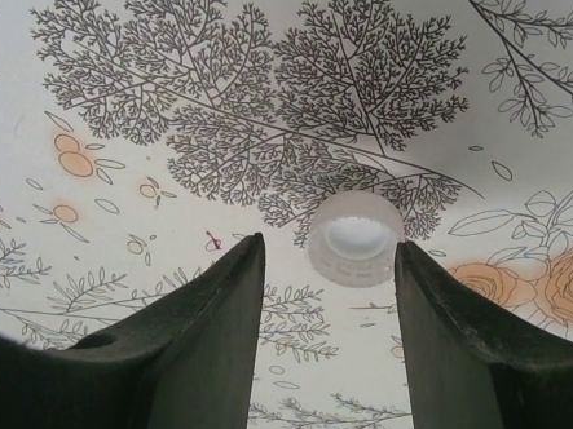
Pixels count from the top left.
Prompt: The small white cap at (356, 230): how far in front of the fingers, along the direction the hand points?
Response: 0.5 inches

